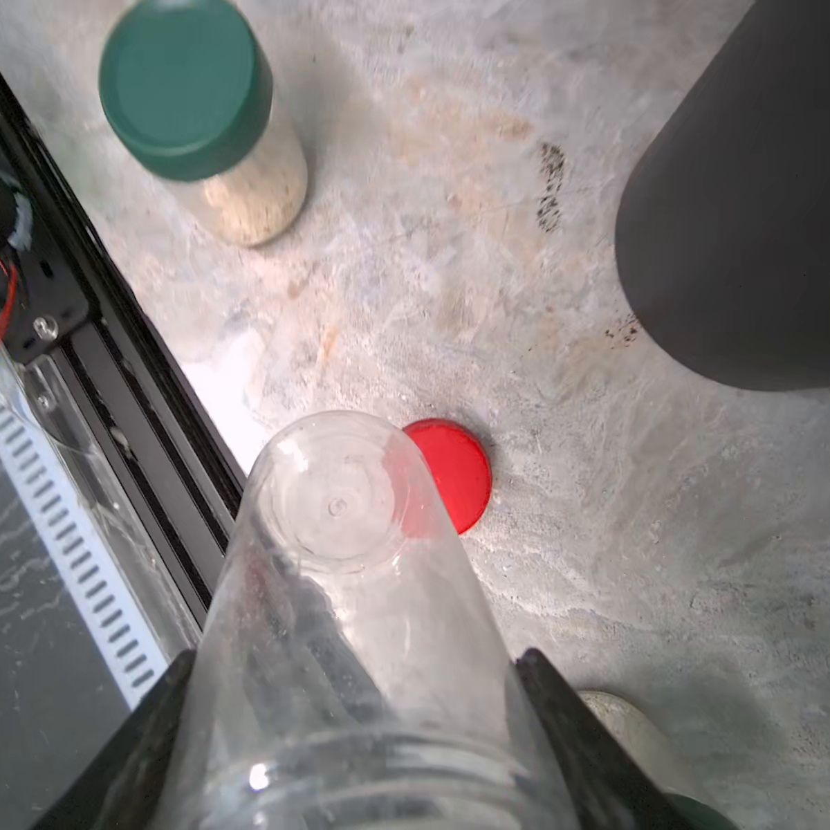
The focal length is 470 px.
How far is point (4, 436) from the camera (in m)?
0.34
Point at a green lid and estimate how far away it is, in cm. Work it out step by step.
Location: (187, 76)
Edges: (99, 90), (271, 90)
Apparent size = 271 - 99 = 172 px
Actual size: about 8.5 cm
Distance from the camera = focal length * actual size / apparent size = 470 * 8.5 / 172 = 23.2 cm
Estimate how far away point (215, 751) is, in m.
0.07
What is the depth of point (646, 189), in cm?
26.6
